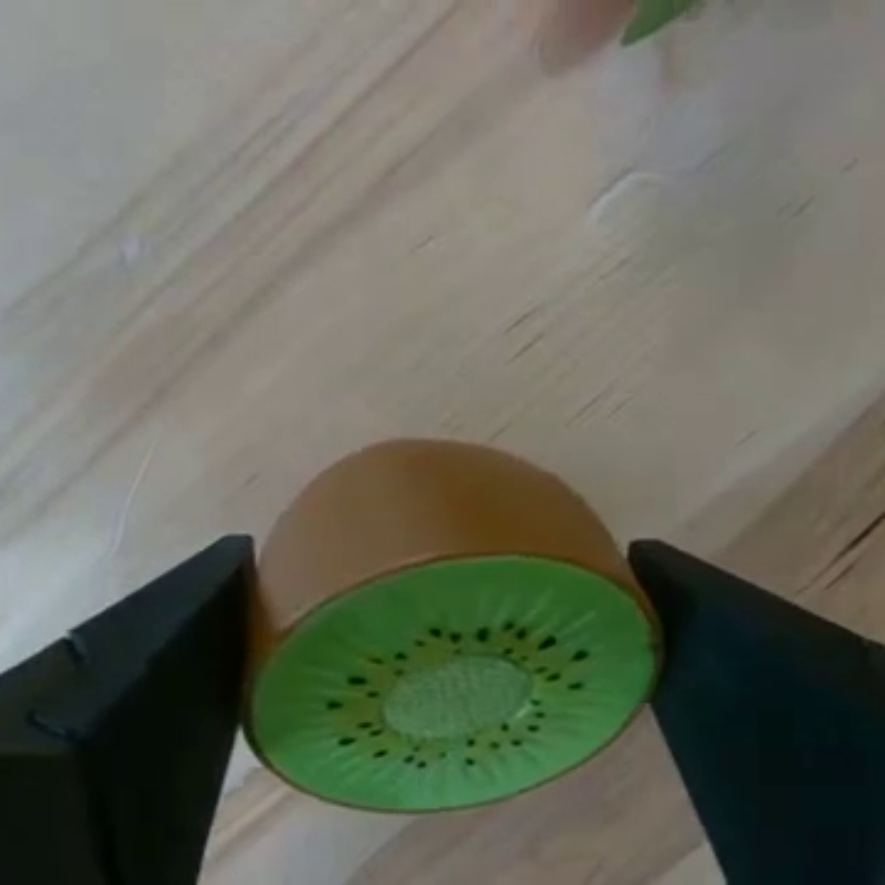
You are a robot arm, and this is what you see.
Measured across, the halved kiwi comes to 45 millimetres.
